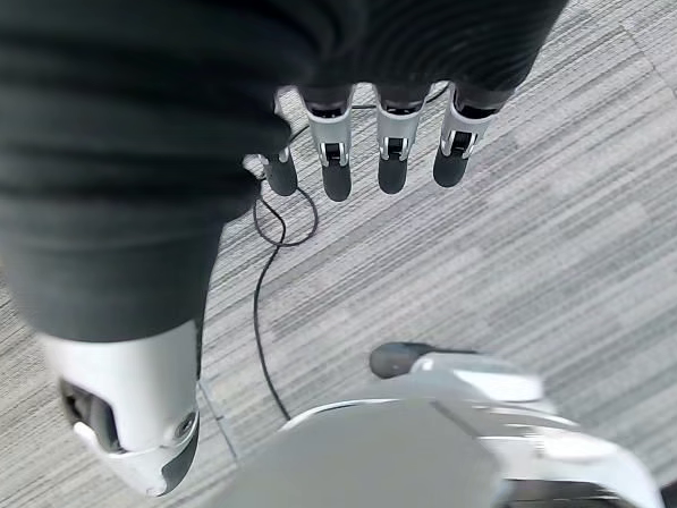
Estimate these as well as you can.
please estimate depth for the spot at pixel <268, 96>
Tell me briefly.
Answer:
Estimated at 6.4 centimetres.
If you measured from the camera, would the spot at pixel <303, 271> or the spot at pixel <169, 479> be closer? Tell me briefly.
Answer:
The spot at pixel <169, 479>, I think.
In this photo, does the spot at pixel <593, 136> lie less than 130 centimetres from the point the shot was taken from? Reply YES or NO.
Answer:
YES.
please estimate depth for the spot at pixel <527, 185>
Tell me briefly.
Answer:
Approximately 56.0 centimetres.
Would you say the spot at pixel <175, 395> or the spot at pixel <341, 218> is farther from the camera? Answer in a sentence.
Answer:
I'd go with the spot at pixel <341, 218>.
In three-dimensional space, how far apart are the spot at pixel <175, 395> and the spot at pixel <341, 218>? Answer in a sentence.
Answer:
The distance is about 53.6 centimetres.
